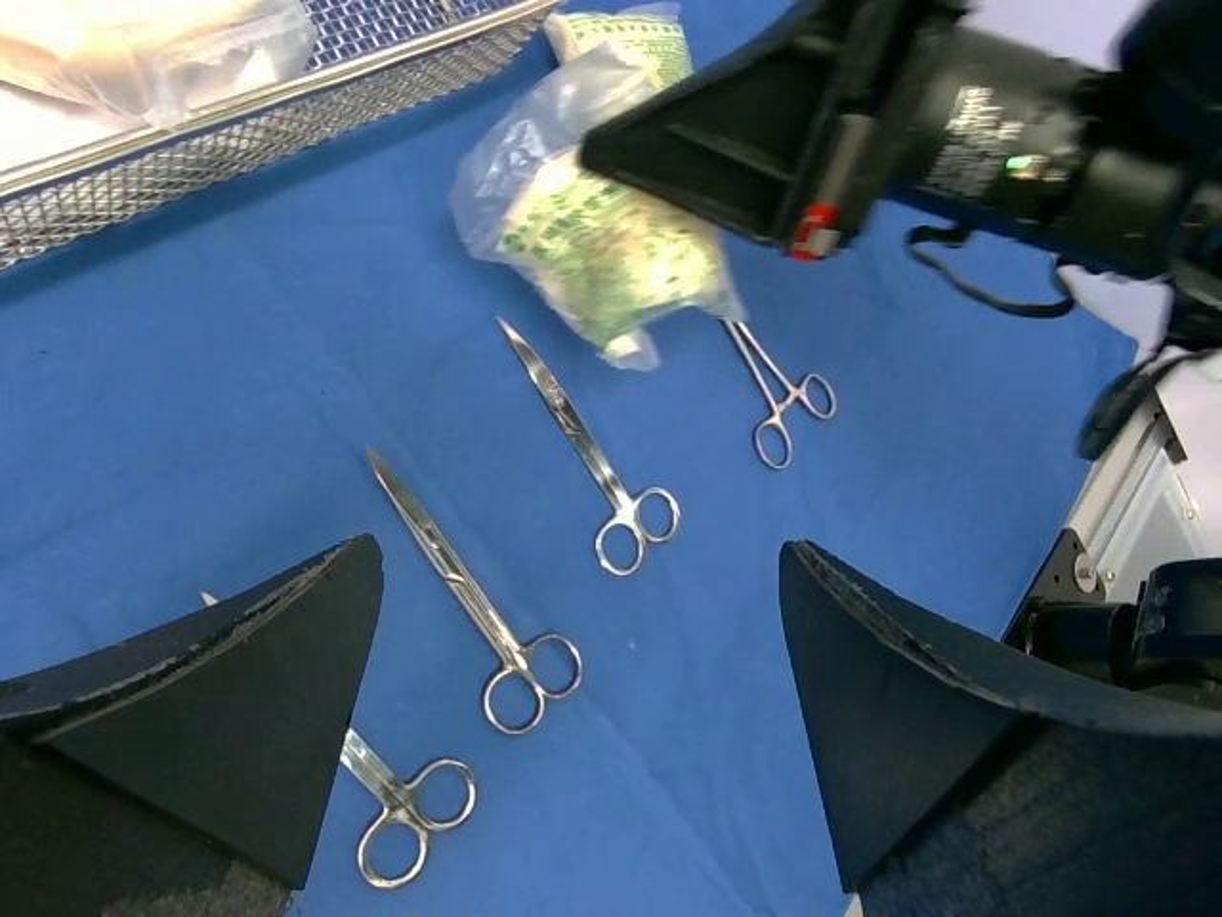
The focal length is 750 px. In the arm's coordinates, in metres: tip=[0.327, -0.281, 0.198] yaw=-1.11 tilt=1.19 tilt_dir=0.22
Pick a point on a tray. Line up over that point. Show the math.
Tray: pixel (388, 56)
Going straight down, the gripper lands at: (367, 596)
Error right in the picture: about -0.027 m (measured parallel to the ground, though from here the point appears right of the landing spot)
Error up in the picture: about 0.186 m
Picture right, in the arm's axes = (cos(yaw), sin(yaw)) = (cos(-1.11), sin(-1.11)) = (0.445, -0.896)
Picture up, in the arm's axes = (-sin(yaw), cos(yaw)) = (0.896, 0.445)
Move = error right * picture right + error up * picture up = -0.027 * (0.445, -0.896) + 0.186 * (0.896, 0.445) = (0.155, 0.107) m
Goal = tip + move = (0.327, -0.281) + (0.155, 0.107) = (0.482, -0.174) m
Distance to move = sqrt(0.155^2 + 0.107^2) = 0.188 m
Lined up before moving (within 0.02 m)? 0.188 >= 0.02, so no
